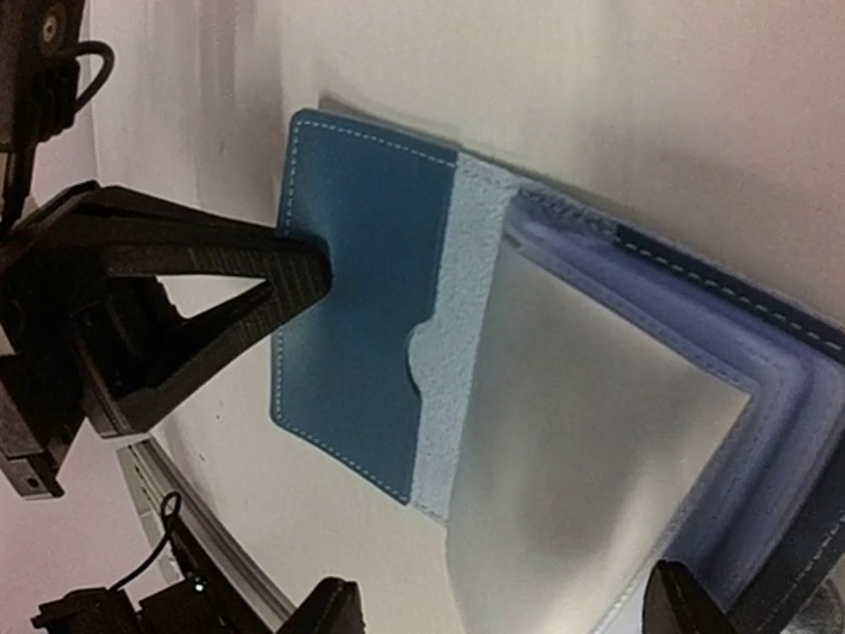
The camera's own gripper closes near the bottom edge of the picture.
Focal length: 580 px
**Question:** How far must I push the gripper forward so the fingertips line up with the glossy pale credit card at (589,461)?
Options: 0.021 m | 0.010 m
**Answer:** 0.021 m

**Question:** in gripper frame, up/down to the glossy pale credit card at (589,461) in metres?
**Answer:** up by 0.016 m

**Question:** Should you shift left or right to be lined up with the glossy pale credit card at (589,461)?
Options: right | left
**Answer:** right

